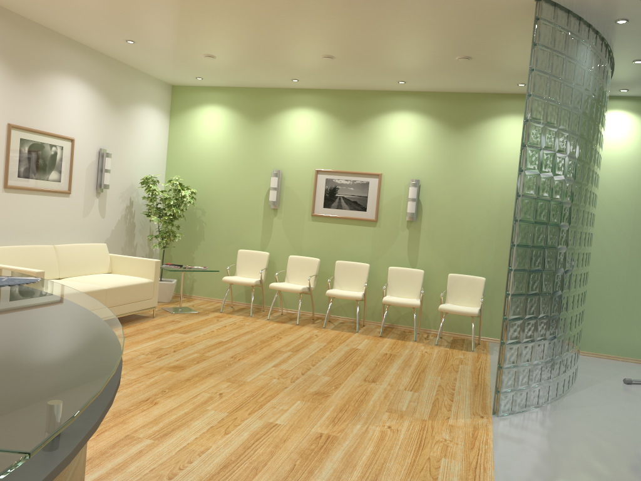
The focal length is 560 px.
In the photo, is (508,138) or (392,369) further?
(508,138)

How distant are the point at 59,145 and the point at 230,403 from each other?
13.8 ft

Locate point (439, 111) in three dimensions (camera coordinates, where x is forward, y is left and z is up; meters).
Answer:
(7.69, -1.65, 1.78)

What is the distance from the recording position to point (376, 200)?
7955 mm

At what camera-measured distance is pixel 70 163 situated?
22.6 ft

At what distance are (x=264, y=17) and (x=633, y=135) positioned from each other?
4.86 meters

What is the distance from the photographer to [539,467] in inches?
142

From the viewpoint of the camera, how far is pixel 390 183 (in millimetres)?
7896

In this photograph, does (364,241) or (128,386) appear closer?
(128,386)

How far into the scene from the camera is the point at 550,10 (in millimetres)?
4427

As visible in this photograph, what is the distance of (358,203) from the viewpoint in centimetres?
803

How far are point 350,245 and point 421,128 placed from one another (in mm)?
1923

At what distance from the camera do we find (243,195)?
855cm

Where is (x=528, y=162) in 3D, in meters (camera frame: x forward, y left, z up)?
(4.44, -1.66, 0.62)

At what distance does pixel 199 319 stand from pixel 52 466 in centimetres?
655

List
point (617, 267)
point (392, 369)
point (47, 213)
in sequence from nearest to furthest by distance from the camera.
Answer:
point (392, 369)
point (47, 213)
point (617, 267)

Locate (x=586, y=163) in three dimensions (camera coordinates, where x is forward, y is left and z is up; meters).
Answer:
(5.11, -2.45, 0.71)

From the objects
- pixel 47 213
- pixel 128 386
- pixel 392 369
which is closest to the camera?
pixel 128 386

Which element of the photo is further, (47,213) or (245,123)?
(245,123)

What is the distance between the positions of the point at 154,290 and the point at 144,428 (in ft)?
11.9

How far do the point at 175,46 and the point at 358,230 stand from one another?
3.46m

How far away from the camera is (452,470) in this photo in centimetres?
345

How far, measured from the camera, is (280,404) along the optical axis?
435 centimetres
